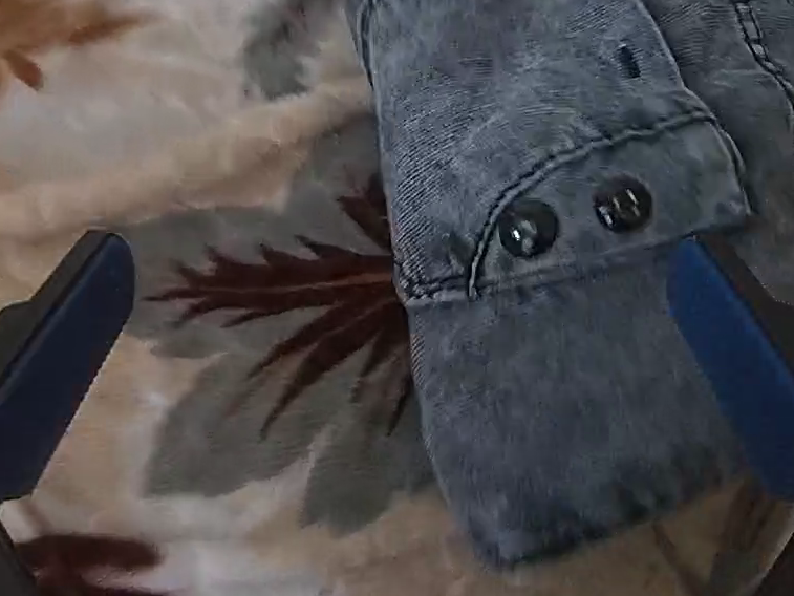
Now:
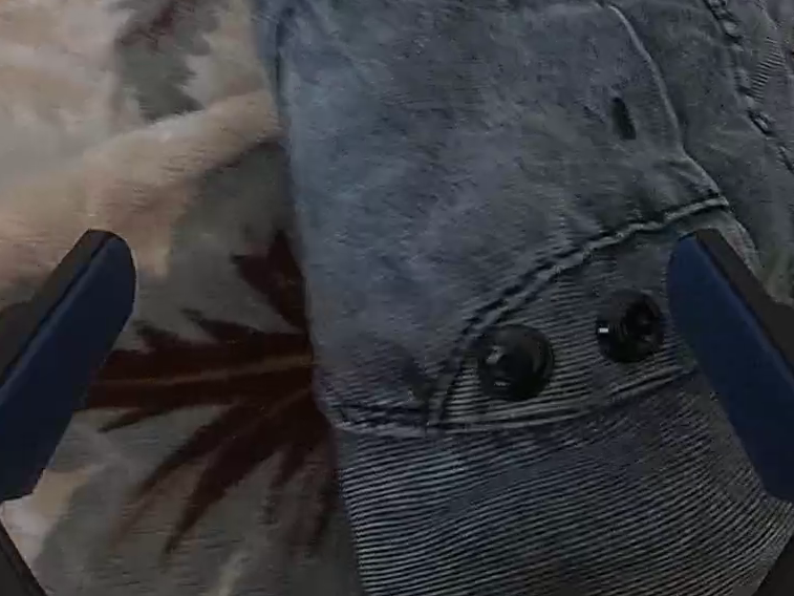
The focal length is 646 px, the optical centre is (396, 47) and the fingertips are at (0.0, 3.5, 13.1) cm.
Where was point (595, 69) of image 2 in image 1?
[607, 28]
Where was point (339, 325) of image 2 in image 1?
[406, 219]
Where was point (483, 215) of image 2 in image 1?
[505, 125]
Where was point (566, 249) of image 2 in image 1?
[570, 147]
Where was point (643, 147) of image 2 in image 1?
[646, 82]
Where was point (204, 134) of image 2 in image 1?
[314, 106]
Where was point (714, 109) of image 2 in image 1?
[719, 55]
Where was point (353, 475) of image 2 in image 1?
[418, 343]
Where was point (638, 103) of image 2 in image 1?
[641, 50]
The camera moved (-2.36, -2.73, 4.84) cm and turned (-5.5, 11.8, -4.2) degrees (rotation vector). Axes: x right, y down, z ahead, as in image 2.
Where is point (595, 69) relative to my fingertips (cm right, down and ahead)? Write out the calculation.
In image 1: (607, 28)
Lens distortion: small
With the camera's turn undone = (607, 28) rotated by (5.5, -11.8, 4.2) degrees = (471, -22)
Disparity in x = 471 - 595 = -124 px
Pixels from centre = 471 - 396 = 75 px
Depth = (focal length * move right - pixels from centre * move ahead) / disparity = (646 * (-2.36) - 75 * 4.84) / (-124) = (-1524.56 - 363) / (-124) = -1887.56 / (-124) = 15.2 cm
Right of the camera = (x - centre x) * depth / focal length = (595 - 396) * 15.2 / 646 = 4.7 cm
Down from the camera = (y - centre y) * depth / focal length = (69 - 47) * 15.2 / 646 = 0.5 cm
Offset = (right, down, depth) - fingertips = (4.7, 0.5, 15.2) - (0.0, 3.5, 13.1) = (4.7, -3.0, 2.1) cm
Would closing now pinch that exact spot? no
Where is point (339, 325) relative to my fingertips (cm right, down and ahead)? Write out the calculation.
In image 1: (406, 219)
Lens distortion: too large to triangulate
Depth by eye ≈ 12.1 cm
Right of the camera ≈ -1.2 cm
Down from the camera ≈ 5.6 cm
Offset = (right, down, depth) - fingertips = (-1.2, 5.6, 12.1) - (0.0, 3.5, 13.1) = (-1.2, 2.1, -1.0) cm
Would closing now pinch that exact spot? maybe
